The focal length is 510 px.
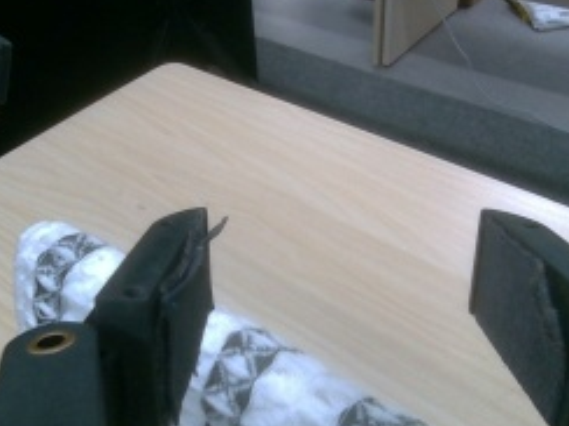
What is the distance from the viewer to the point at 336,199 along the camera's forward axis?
1.467ft

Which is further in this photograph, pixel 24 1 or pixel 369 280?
pixel 24 1

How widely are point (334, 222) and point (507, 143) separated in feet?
3.898

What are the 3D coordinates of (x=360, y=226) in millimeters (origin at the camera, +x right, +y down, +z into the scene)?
(63, 12, 421)

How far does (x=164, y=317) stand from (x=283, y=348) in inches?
2.55

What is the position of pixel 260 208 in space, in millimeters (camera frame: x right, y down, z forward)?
(-21, -4, 447)

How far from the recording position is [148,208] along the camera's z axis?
0.459m

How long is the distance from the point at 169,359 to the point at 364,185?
1.302 ft

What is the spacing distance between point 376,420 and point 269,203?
1.126 ft

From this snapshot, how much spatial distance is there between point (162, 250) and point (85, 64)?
1.394 metres

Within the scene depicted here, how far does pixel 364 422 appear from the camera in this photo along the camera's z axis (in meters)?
0.114

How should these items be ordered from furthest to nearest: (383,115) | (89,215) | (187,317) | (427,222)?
(383,115) → (89,215) → (427,222) → (187,317)

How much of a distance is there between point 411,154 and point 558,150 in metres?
1.124

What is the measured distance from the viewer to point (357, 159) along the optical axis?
1.589 feet

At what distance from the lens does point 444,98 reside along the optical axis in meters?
1.609

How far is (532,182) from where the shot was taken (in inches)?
51.78

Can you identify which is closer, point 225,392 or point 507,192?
point 225,392

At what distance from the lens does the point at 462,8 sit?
203.3 cm

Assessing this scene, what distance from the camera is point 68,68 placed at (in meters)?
1.289

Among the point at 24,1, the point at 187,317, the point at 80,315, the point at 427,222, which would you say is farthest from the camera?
the point at 24,1

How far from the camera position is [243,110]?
1.827ft

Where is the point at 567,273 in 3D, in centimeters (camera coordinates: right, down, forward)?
(4.1, 0.9, 7.3)

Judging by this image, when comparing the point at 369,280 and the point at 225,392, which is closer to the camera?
the point at 225,392
